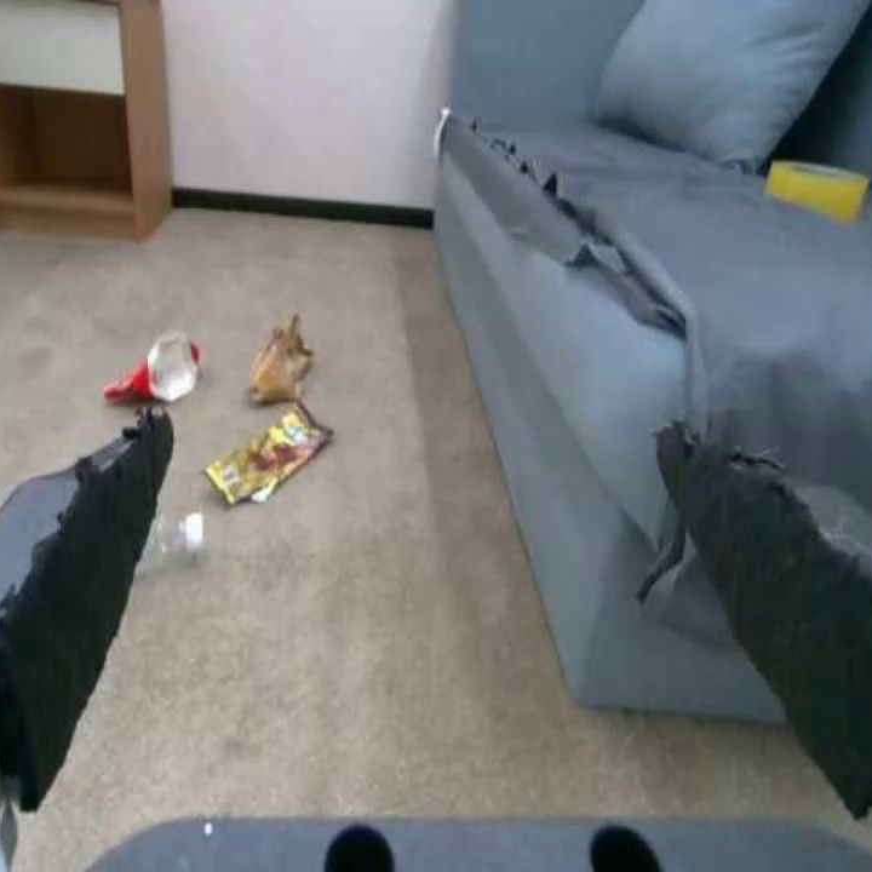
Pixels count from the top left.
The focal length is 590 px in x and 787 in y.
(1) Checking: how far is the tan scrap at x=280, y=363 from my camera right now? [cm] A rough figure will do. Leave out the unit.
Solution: 102
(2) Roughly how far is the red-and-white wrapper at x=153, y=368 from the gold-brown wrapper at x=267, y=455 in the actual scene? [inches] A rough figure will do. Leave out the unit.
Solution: 9
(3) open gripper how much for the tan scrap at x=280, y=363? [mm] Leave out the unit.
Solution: 91
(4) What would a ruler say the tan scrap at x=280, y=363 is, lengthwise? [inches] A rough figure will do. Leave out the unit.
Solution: 6
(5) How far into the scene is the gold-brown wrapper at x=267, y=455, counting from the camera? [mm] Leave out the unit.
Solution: 852
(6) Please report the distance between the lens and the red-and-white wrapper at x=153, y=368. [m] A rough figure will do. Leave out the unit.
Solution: 0.94
